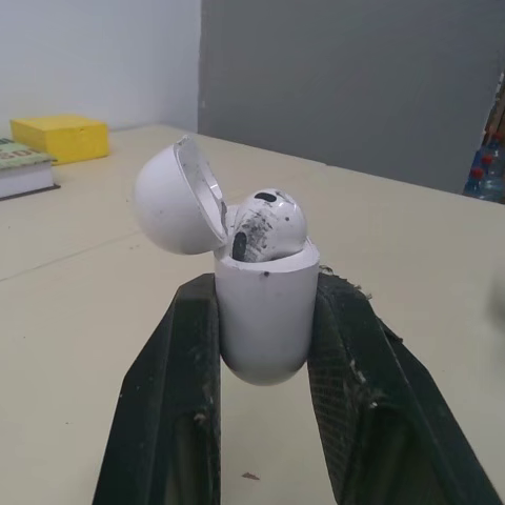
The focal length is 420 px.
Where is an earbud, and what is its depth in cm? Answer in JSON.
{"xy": [270, 223], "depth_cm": 7.3}
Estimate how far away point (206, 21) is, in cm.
82.1
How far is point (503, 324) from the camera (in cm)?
27.5
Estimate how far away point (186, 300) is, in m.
0.076
